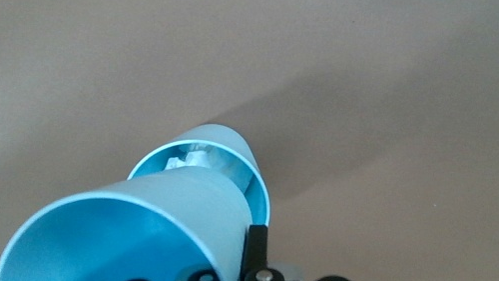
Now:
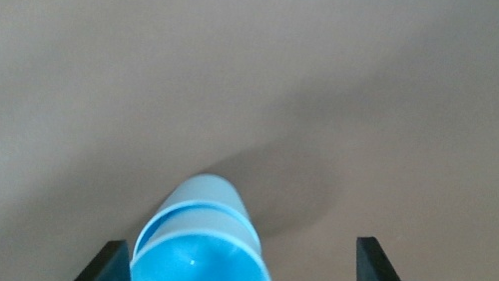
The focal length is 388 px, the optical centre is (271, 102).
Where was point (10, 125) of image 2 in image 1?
[1, 64]
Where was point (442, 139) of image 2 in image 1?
[488, 91]
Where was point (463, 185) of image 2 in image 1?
out of view
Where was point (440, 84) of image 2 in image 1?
[487, 26]
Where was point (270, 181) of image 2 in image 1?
[285, 134]
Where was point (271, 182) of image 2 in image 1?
[286, 136]
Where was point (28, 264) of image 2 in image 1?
[22, 217]
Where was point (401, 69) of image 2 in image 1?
[441, 7]
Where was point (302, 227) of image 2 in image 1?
[321, 188]
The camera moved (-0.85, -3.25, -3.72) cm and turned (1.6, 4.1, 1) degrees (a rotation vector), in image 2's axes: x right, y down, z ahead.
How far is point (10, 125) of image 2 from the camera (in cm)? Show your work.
Same point in image 1: (1, 64)
Lens distortion: small
Without the rotation = (1, 64) rotated by (-1.6, -4.1, -1) degrees = (-42, 78)
Disparity in x = -42 - 10 = -52 px
Pixels from centre = -42 - 271 = -313 px
Depth = (focal length * move right - pixels from centre * move ahead) / disparity = (388 * (-0.85) - (-313) * (-3.72)) / (-52) = (-329.8 - 1164.36) / (-52) = -1494.16 / (-52) = 28.7 cm
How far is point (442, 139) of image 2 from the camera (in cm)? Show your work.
Same point in image 1: (488, 91)
Lens distortion: small
Without the rotation = (488, 91) rotated by (-1.6, -4.1, -1) degrees = (453, 99)
Disparity in y = 99 - 139 = -40 px
Pixels from centre = 99 - 102 = -3 px
Depth = (focal length * move down - pixels from centre * move ahead) / disparity = (388 * (-3.25) - (-3) * (-3.72)) / (-40) = (-1261 - 11.16) / (-40) = -1272.16 / (-40) = 31.8 cm
